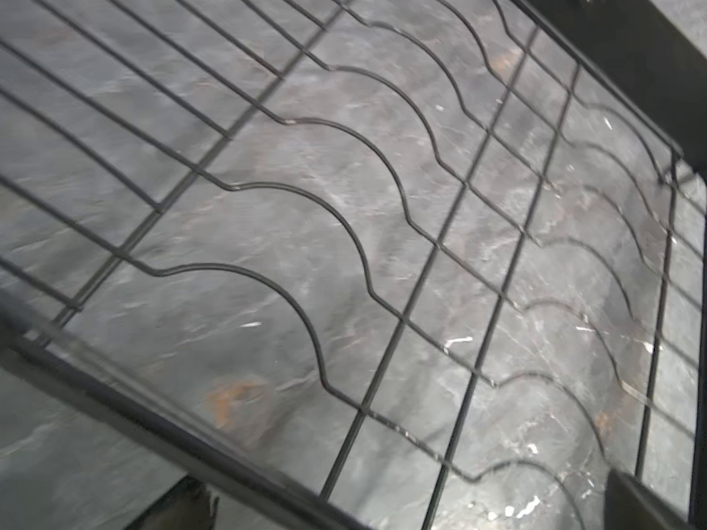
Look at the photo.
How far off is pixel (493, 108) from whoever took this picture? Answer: 8.7 inches
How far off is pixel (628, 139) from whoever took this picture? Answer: 10.2 inches
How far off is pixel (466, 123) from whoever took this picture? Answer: 8.4 inches
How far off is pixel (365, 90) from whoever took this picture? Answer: 8.0 inches
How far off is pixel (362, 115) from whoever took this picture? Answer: 7.8 inches
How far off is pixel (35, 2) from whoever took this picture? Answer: 6.7 inches
